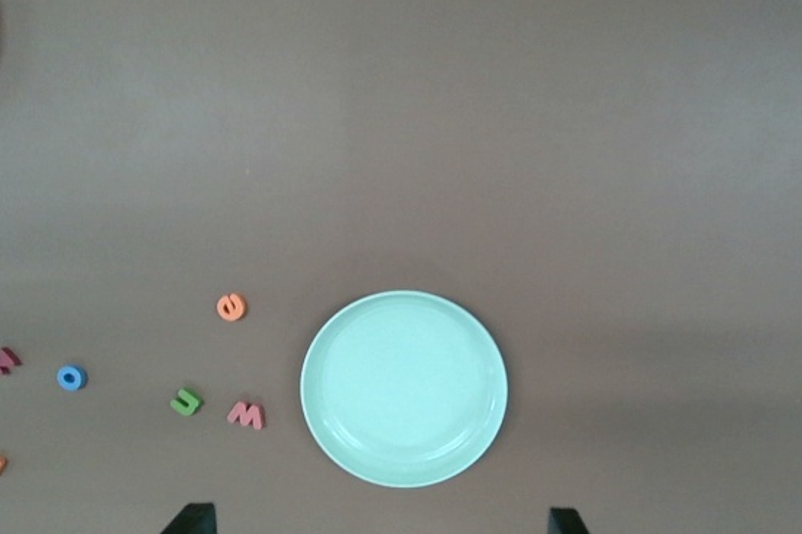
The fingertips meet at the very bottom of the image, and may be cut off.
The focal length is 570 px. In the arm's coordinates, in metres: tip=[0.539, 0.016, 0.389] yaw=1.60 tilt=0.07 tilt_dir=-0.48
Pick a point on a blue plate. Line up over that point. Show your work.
Blue plate: at (402, 374)
Where the gripper would land: (421, 308)
Offset right in the picture ≈ -0.020 m
Offset up in the picture ≈ -0.067 m
Picture right, in the arm's axes = (cos(yaw), sin(yaw)) = (cos(1.60), sin(1.60)) = (-0.029, 1.000)
Picture up, in the arm's axes = (-sin(yaw), cos(yaw)) = (-1.000, -0.029)
Move = offset right · picture right + offset up · picture up = -0.020 · (-0.029, 1.000) + (-0.067) · (-1.000, -0.029) = (0.068, -0.018) m
Target = tip + move = (0.539, 0.016) + (0.068, -0.018) = (0.607, -0.002) m
Distance to move = √(0.068² + (-0.018)²) = 0.070 m
Already lined up (within 0.02 m)? 0.070 ≥ 0.02, so no
